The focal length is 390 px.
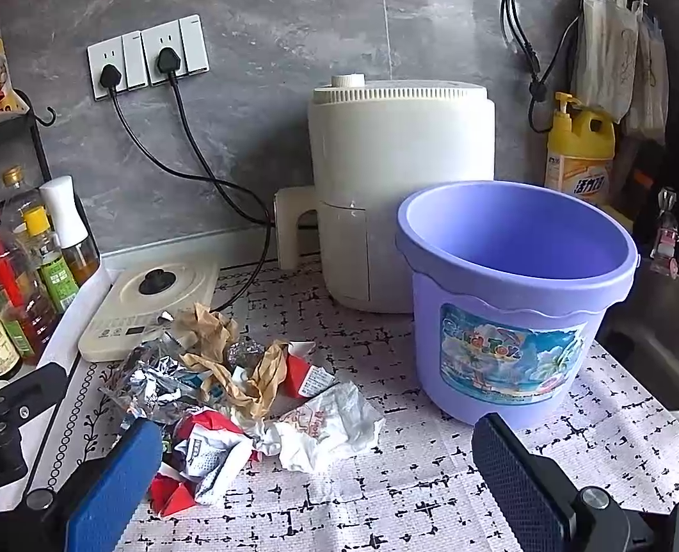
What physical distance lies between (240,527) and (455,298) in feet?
0.758

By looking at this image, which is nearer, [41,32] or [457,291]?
[457,291]

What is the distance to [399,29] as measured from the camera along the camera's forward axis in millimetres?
501

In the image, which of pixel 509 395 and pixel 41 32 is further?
pixel 41 32

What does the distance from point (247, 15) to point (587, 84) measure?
54.5 centimetres

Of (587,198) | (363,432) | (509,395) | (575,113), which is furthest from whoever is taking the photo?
(587,198)

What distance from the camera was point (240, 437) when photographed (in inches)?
11.04

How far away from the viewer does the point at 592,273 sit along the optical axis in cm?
30.0

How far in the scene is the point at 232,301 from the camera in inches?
19.53

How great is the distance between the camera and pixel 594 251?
0.299 meters

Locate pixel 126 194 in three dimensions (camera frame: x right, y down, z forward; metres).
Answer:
(-0.334, -0.134, 0.549)

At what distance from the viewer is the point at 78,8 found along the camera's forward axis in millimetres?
385

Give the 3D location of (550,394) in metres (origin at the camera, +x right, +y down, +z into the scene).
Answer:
(0.170, 0.090, 0.272)

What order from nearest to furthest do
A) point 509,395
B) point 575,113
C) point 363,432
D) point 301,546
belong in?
point 301,546 < point 509,395 < point 363,432 < point 575,113

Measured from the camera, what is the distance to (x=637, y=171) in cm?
60.0

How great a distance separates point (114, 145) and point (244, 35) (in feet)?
0.833

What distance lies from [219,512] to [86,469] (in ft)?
0.753

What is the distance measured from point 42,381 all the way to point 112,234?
1.690ft

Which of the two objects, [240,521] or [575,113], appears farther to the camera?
[575,113]

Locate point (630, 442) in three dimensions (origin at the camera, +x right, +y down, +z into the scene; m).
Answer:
(0.268, 0.143, 0.260)

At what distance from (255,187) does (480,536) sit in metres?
0.539

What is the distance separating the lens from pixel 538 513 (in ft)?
0.230

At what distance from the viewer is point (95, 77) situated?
0.442 meters
